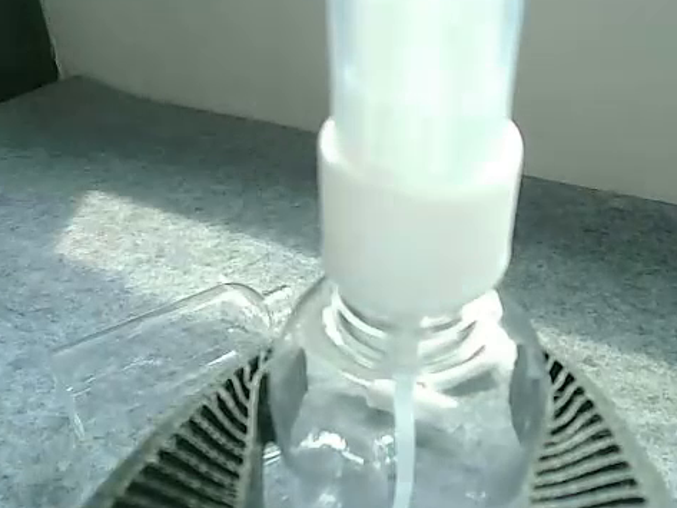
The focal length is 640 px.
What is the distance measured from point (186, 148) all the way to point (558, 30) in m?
0.321

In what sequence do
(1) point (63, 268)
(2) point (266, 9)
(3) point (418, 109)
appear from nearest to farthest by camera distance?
(3) point (418, 109), (1) point (63, 268), (2) point (266, 9)

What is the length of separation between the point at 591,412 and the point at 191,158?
1.623 ft

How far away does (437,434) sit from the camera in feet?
0.284

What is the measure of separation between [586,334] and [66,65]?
2.085ft

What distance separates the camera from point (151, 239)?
43.8 cm

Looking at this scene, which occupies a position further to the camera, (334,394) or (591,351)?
(591,351)

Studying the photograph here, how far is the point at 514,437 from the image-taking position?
0.088m

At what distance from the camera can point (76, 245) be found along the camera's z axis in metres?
0.436

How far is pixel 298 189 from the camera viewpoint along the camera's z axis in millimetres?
487

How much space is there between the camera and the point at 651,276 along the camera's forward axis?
0.365 meters

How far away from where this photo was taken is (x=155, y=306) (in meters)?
0.373

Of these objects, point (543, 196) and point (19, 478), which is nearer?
point (19, 478)

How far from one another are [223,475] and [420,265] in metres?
0.043

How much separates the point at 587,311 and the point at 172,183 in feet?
1.059

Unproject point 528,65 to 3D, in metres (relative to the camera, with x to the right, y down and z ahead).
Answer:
(0.135, -0.134, 0.445)

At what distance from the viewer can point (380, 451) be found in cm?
9.0

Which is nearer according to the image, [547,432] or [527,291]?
[547,432]

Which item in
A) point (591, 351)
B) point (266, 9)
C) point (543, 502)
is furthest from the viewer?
point (266, 9)

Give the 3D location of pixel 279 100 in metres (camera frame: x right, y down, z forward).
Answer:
(-0.053, -0.139, 0.587)

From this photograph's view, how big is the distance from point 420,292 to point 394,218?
0.011 m

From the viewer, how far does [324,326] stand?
3.74 inches

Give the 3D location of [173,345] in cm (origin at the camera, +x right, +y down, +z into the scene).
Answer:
(-8.4, 4.7, 34.3)
